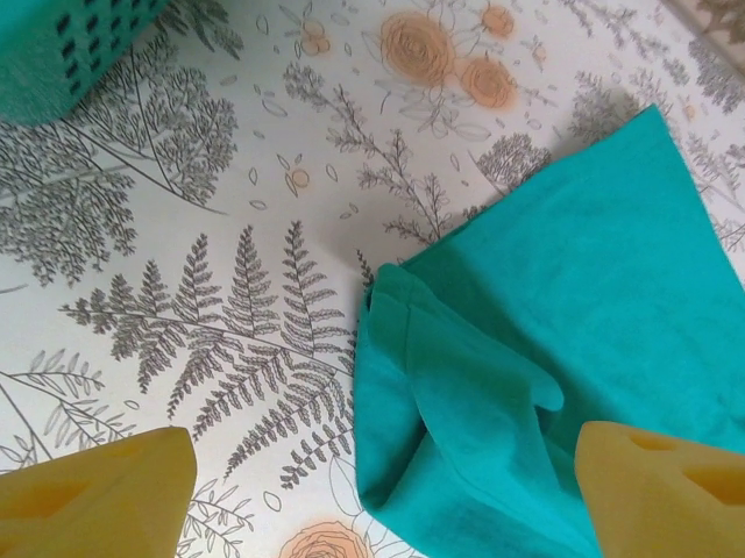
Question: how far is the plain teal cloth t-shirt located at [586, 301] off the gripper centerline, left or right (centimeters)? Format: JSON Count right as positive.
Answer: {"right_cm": 10.7}

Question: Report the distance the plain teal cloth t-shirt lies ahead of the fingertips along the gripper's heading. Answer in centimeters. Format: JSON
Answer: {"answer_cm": 13.9}

